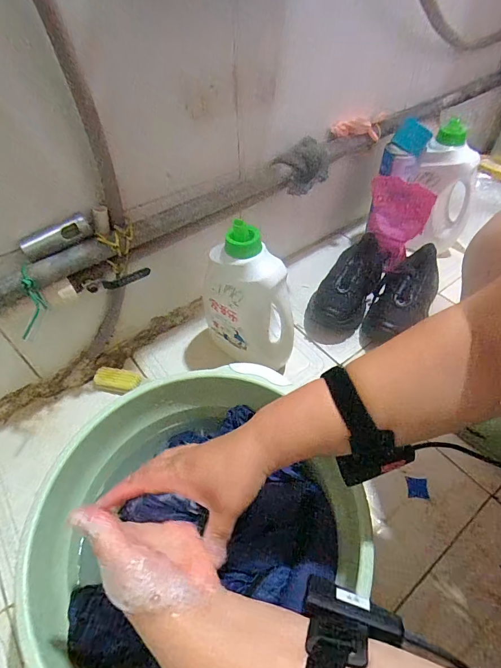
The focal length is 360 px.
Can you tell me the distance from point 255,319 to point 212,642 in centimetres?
43.1

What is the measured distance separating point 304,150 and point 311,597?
637 mm

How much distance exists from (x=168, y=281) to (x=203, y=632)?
1.991 feet

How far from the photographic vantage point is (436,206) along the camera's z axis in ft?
2.524

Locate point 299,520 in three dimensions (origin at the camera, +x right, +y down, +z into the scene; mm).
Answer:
(58, 221, 430)

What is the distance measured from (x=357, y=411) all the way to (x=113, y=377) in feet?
1.579

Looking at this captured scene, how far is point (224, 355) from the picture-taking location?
0.714 meters

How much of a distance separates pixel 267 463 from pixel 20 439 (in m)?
0.506

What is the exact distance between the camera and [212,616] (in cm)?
23.8

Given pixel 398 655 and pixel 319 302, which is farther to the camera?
pixel 319 302

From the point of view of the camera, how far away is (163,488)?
0.314 m

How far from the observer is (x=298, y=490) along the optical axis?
0.452 metres

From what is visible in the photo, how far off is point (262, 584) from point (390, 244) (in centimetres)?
68.5

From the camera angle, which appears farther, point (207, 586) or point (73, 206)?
point (73, 206)

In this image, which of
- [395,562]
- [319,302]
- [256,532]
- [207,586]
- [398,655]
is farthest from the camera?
[319,302]

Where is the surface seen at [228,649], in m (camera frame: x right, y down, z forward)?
(-0.014, 0.192, 0.221)

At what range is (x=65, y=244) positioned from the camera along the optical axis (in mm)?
491

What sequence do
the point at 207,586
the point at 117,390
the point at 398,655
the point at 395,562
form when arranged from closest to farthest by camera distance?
the point at 398,655
the point at 207,586
the point at 395,562
the point at 117,390

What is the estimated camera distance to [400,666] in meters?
0.214

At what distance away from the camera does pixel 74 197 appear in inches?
19.13

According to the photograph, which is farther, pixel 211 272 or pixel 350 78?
pixel 350 78

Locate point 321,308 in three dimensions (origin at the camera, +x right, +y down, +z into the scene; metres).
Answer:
(0.142, -0.050, 0.723)

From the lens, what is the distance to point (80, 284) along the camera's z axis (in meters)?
0.527
